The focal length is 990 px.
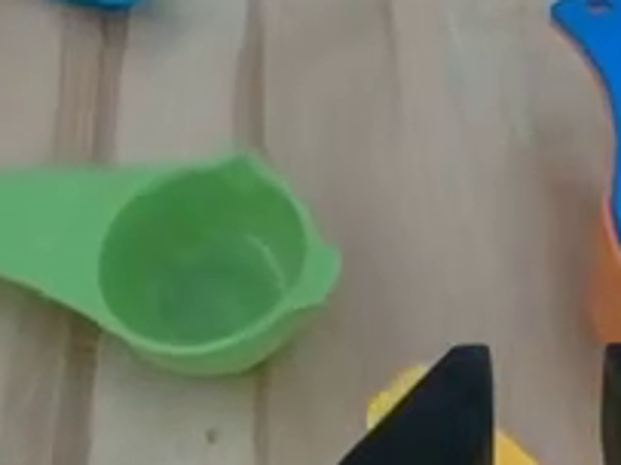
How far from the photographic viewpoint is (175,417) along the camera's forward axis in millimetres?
279

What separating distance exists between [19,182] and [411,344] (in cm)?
12.2

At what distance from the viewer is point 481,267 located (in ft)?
0.989

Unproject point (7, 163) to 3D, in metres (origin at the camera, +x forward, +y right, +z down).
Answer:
(0.325, -0.093, -0.022)

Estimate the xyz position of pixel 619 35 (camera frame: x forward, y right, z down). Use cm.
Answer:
(28.6, 9.3, -5.9)

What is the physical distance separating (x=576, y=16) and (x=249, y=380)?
5.75 inches

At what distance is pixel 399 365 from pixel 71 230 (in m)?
0.098

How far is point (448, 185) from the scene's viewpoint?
317 millimetres

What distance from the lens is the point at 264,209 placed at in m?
0.287

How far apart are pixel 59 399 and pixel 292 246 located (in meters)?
0.076

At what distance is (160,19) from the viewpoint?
0.356 metres

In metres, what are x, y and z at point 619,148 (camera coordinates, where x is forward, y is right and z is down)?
(0.254, 0.082, -0.022)

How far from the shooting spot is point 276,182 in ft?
0.916

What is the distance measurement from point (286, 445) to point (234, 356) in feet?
0.106

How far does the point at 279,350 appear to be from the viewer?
11.38 inches

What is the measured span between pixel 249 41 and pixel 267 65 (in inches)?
0.51

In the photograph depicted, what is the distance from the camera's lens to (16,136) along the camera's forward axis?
1.083 ft

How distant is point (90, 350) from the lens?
0.953 feet
